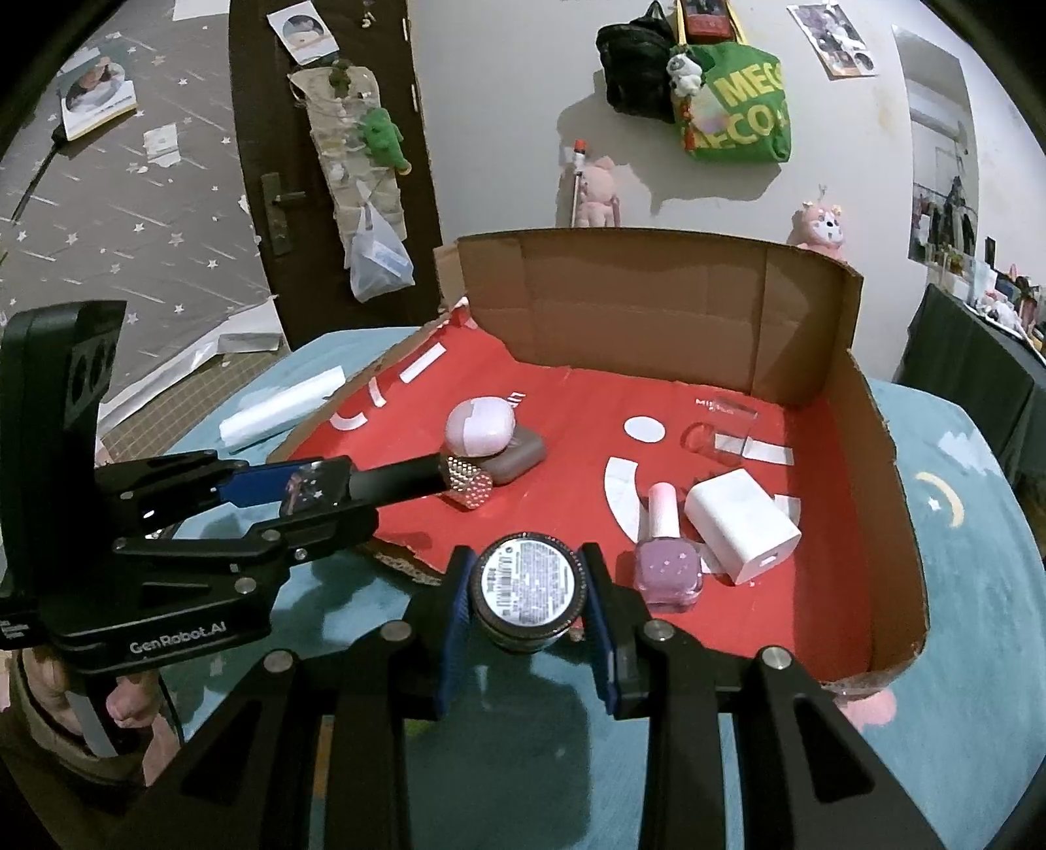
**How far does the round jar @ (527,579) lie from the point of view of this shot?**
Around 9.8 cm.

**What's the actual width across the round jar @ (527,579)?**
Around 3.0 cm.

